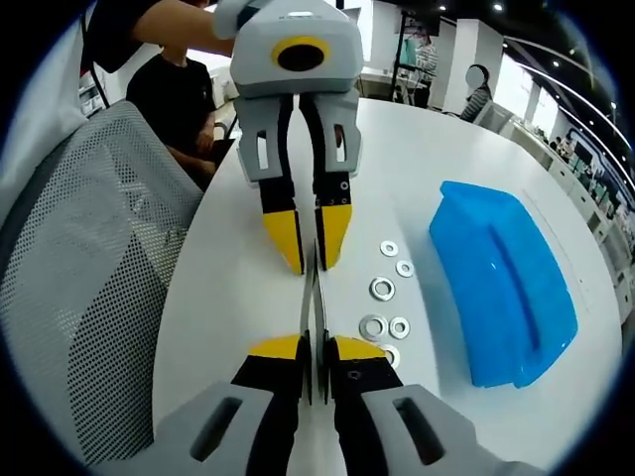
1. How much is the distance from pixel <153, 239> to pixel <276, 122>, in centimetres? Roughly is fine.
Somewhere around 17 centimetres.
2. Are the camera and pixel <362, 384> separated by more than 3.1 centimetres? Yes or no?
Yes
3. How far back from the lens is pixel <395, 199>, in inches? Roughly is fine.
8 inches, roughly.
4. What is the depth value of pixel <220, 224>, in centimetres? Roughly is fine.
Looks like 18 centimetres.
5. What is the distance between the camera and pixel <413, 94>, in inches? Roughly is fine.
The camera is 65 inches from pixel <413, 94>.
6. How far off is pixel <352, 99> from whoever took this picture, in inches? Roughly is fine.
5 inches.
